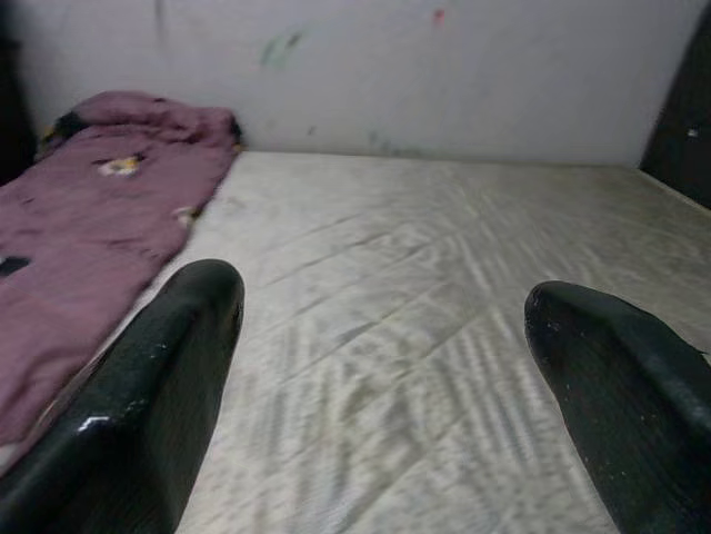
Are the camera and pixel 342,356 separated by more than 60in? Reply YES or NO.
NO

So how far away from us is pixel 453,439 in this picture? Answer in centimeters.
about 51.3cm

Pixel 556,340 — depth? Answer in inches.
about 3.6in

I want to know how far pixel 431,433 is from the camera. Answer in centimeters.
about 52.0cm

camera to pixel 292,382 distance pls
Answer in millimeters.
about 570mm

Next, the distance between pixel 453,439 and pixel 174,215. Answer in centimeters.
about 66.3cm

